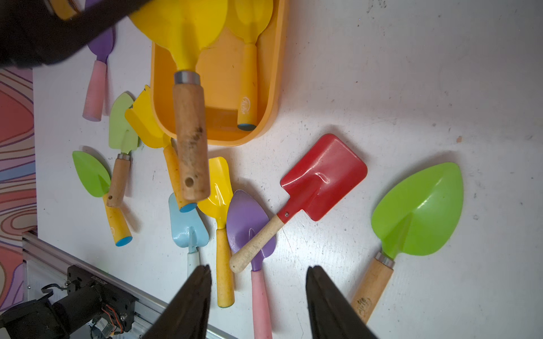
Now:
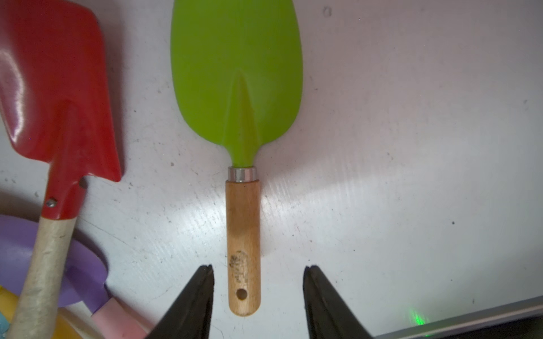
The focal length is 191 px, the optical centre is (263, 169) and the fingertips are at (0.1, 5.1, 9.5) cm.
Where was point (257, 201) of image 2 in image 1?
[388, 280]
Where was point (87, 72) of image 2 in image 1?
[341, 177]
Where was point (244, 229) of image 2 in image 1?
[377, 290]
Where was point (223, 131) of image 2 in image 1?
[385, 232]
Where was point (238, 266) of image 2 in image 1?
[364, 305]
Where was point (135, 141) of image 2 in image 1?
[334, 209]
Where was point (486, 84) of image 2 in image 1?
out of view
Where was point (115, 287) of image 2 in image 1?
[266, 264]
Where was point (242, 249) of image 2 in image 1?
[370, 299]
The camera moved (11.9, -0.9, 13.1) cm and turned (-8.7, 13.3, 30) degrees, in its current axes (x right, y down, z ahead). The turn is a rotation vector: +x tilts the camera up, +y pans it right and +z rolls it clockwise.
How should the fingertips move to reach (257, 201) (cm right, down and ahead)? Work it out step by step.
Match in image 1: (388, 280)
Lens distortion: small
Corrected for the turn = (388, 280) rotated by (8.7, -13.3, -30) degrees = (354, 182)
Shift in x = 354 - 257 = 97 px
Pixels from centre = 354 - 263 = 91 px
Depth = (focal length * move right - pixels from centre * move ahead) / shift = (191 * 11.9 - 91 * 13.1) / 97 = (2272.9 - 1192.1) / 97 = 1080.8 / 97 = 11.1 cm
Right of the camera = (x - centre x) * depth / focal length = (257 - 263) * 11.1 / 191 = -0.3 cm
Down from the camera = (y - centre y) * depth / focal length = (201 - 169) * 11.1 / 191 = 1.9 cm
From the fingertips = (right, down, depth) - fingertips = (-0.3, 1.9, 11.1) - (0.1, 5.1, 9.5) = (-0.4, -3.2, 1.6) cm
Would the fingertips close on that exact spot? no
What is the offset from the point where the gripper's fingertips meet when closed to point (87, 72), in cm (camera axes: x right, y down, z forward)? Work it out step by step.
Match in image 1: (341, 177)
Lens distortion: small
Corrected for the turn = (341, 177) rotated by (8.7, -13.3, -30) degrees = (282, 122)
Shift in x = 282 - 87 = 195 px
Pixels from centre = 282 - 263 = 19 px
Depth = (focal length * move right - pixels from centre * move ahead) / shift = (191 * 11.9 - 19 * 13.1) / 195 = (2272.9 - 248.9) / 195 = 2024 / 195 = 10.4 cm
Right of the camera ≈ -9.6 cm
Down from the camera ≈ -4.9 cm
From the fingertips = (right, down, depth) - fingertips = (-9.6, -4.9, 10.4) - (0.1, 5.1, 9.5) = (-9.7, -10.0, 0.9) cm
Would the fingertips close on that exact spot? no
